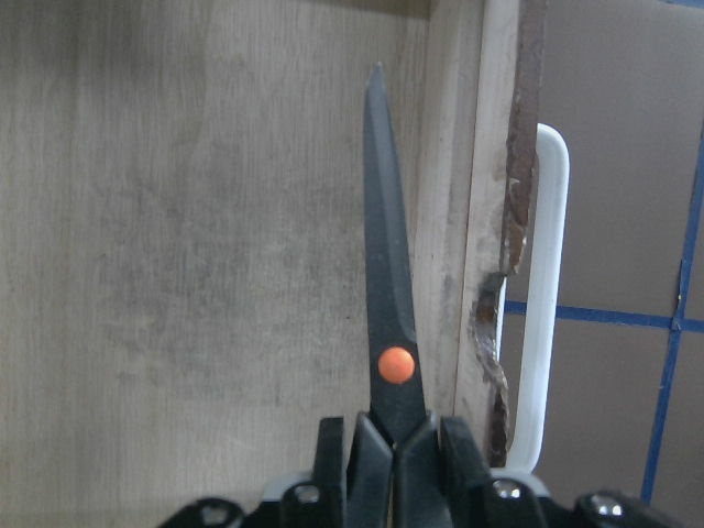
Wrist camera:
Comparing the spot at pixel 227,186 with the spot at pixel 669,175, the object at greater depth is the spot at pixel 669,175.
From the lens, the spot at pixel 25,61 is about 8.1 inches away.
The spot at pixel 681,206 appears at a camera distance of 15.4 inches.
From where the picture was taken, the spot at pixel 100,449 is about 9.0 inches away.
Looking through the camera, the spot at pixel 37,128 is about 8.2 inches away.
